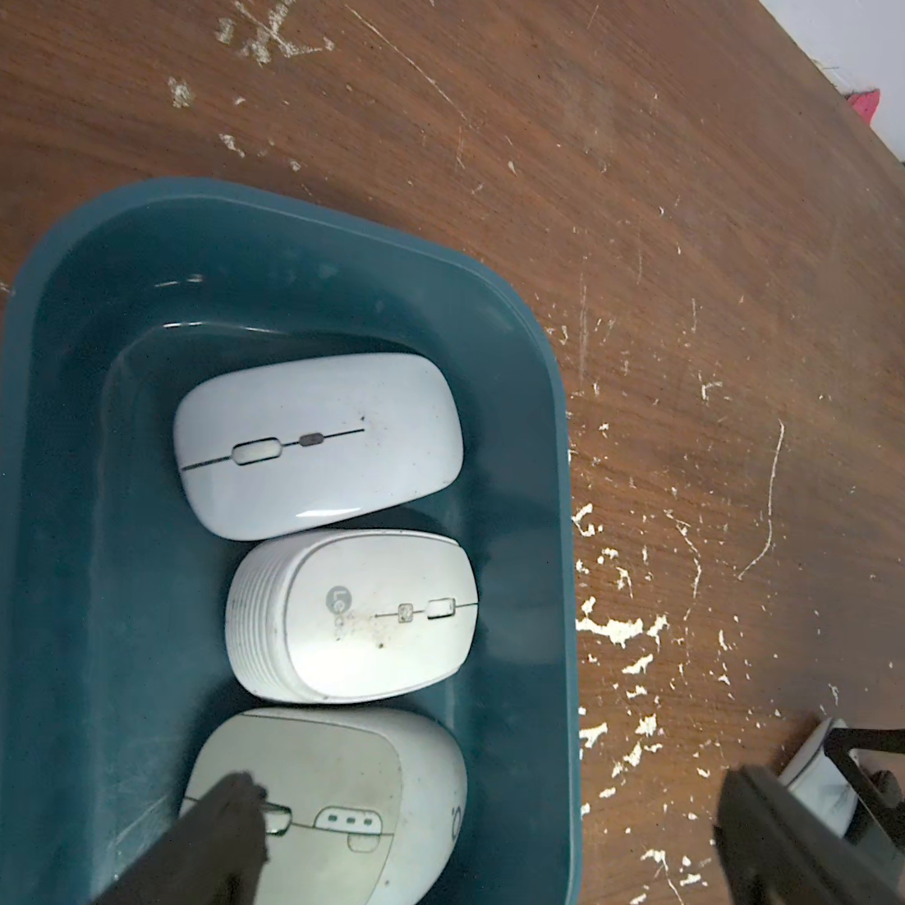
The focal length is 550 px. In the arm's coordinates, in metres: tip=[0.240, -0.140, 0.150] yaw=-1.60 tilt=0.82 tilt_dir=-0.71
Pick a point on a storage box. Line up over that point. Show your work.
Storage box: at (563, 511)
Where the gripper would land: (301, 690)
Gap right in the image ≈ 0.081 m
Gap up in the image ≈ 0.055 m
Image right, in the arm's axes = (cos(yaw), sin(yaw)) = (cos(-1.60), sin(-1.60)) = (-0.029, -1.000)
Image up, in the arm's axes = (-sin(yaw), cos(yaw)) = (1.000, -0.029)
Move = gap right × image right + gap up × image up = 0.081 × (-0.029, -1.000) + 0.055 × (1.000, -0.029) = (0.053, -0.083) m
Goal = tip + move = (0.240, -0.140) + (0.053, -0.083) = (0.293, -0.223) m
Distance to move = √(0.053² + (-0.083)²) = 0.098 m
Lined up to begin with (within 0.02 m)? 0.098 ≥ 0.02, so no
